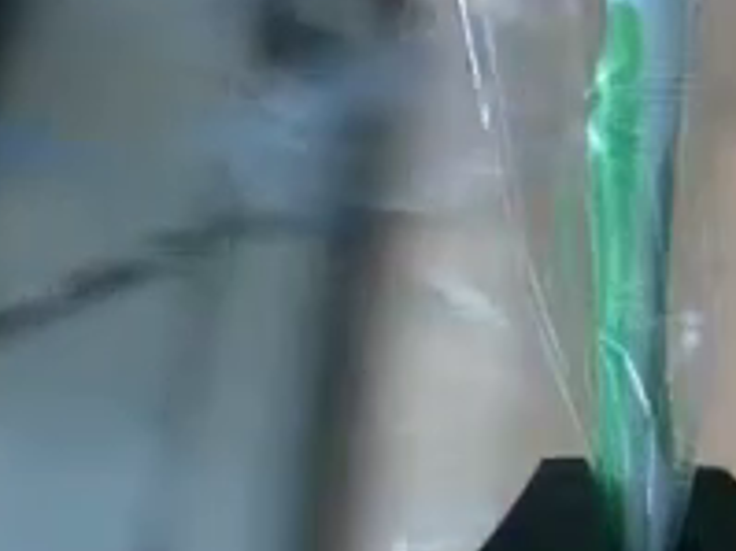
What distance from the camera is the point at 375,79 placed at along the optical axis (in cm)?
57.1

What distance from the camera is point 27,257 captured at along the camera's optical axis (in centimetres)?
312.7

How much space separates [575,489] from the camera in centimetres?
9.7

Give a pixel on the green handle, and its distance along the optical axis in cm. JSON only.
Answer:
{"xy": [626, 416], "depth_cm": 10.4}

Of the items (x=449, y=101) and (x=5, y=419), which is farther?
(x=5, y=419)

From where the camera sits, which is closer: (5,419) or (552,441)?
(552,441)

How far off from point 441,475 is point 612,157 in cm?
34.4

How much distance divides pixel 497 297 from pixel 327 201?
10.9 cm

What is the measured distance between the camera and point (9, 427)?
2825mm

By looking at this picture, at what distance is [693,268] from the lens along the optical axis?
0.40 m

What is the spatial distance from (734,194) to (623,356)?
0.32m

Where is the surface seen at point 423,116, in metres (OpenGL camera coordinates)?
(0.027, 0.071, -0.548)

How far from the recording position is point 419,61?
569 mm

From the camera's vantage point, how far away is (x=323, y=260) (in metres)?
0.53

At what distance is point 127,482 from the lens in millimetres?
2392

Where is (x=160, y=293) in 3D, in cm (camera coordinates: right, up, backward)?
(-42.4, -4.2, -260.8)

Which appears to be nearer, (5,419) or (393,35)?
(393,35)

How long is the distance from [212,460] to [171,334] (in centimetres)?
37.6
